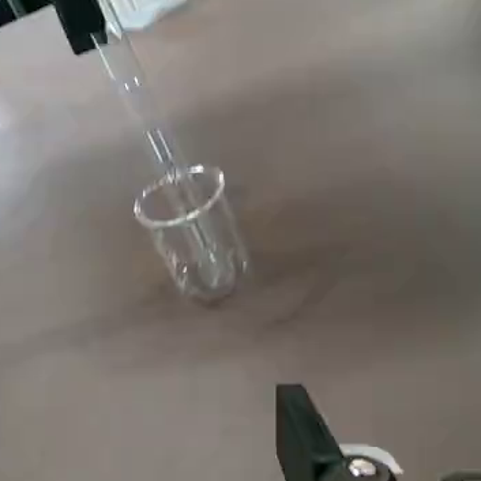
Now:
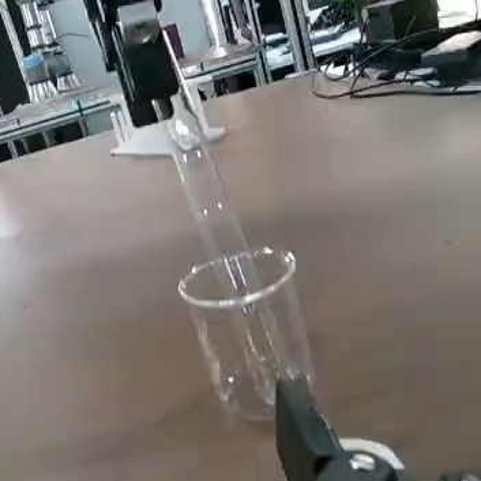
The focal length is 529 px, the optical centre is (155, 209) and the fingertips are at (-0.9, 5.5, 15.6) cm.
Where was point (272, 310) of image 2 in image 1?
[211, 218]
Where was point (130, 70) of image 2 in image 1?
[61, 8]
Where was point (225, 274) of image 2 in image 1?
[172, 191]
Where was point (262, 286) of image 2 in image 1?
[201, 203]
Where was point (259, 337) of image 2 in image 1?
[204, 238]
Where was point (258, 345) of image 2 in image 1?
[204, 243]
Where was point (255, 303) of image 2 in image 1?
[196, 218]
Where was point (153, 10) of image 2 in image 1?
out of view
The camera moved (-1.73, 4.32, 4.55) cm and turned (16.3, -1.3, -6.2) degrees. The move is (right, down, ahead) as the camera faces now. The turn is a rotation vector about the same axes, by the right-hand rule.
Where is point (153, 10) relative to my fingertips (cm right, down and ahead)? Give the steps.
Same point in image 1: out of view, so can't triangulate
Depth by eye ≈ 26.3 cm
Right of the camera = (x - centre x) × depth / focal length = (153 - 155) × 26.3 / 529 = -0.1 cm
Down from the camera = (y - centre y) × depth / focal length = (10 - 209) × 26.3 / 529 = -9.9 cm
From the fingertips = (right, down, depth) - fingertips = (-0.1, -9.9, 26.3) - (-0.9, 5.5, 15.6) = (0.8, -15.4, 10.7) cm
Would closing now pinch that exact spot? no
